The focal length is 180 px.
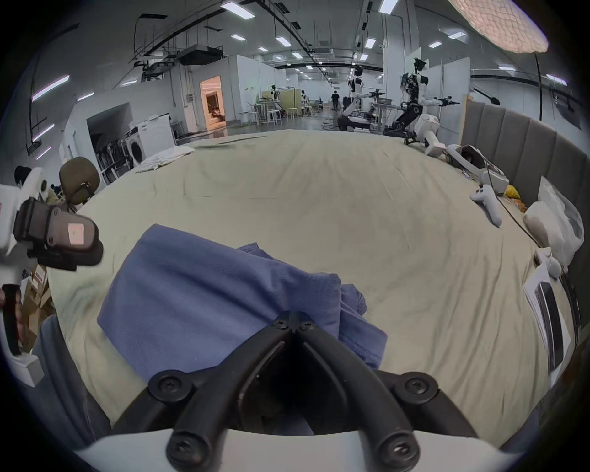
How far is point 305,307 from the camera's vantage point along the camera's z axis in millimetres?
105

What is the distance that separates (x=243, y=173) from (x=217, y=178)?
0.06 metres

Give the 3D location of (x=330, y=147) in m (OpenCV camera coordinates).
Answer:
(0.111, -0.279, 0.513)

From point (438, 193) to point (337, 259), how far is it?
0.30m

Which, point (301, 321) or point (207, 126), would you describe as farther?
point (207, 126)

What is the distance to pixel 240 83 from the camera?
4.63 m

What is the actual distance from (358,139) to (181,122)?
756.6 centimetres

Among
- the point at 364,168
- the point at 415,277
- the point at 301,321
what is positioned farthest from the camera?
the point at 364,168

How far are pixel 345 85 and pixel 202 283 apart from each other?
23.230 feet

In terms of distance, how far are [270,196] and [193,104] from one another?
26.215ft

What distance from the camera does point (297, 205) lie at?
261mm

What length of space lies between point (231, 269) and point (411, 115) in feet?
9.30

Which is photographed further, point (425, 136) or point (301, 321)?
point (425, 136)

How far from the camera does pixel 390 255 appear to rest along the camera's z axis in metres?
0.18

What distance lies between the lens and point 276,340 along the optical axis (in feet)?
0.23

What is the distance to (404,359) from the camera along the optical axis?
0.327 feet

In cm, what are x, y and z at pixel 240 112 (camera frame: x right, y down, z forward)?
(-200.5, -453.0, 536.3)

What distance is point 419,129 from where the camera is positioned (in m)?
0.57

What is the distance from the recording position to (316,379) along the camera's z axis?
0.06 meters

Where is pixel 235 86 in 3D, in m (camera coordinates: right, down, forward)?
(-2.146, -5.386, 4.691)

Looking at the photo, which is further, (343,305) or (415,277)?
(415,277)

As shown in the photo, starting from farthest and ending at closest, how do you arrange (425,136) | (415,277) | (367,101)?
(367,101) → (425,136) → (415,277)

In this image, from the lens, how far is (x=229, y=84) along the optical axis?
183.95 inches
